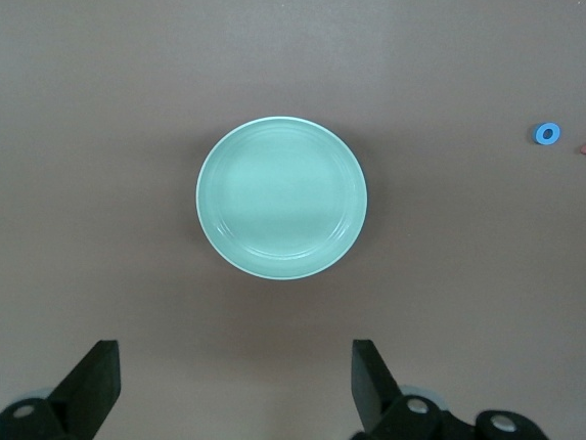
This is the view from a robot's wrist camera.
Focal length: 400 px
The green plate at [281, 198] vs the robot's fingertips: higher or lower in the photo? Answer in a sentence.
In the photo, the green plate at [281, 198] appears higher than the robot's fingertips.

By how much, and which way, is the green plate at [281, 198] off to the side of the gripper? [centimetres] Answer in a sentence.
The left/right displacement of the green plate at [281, 198] relative to the tool tip is 3 cm to the right.

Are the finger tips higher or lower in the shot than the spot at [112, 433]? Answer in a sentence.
In the shot, the finger tips appear higher than the spot at [112, 433].

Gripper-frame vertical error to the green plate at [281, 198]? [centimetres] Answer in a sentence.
In gripper coordinates, the vertical correction needed to align with the green plate at [281, 198] is 4 cm up.

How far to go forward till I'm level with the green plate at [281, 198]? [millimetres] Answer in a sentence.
Projected onto the approach axis, the distance from the fingertips to the green plate at [281, 198] comes to 318 mm.

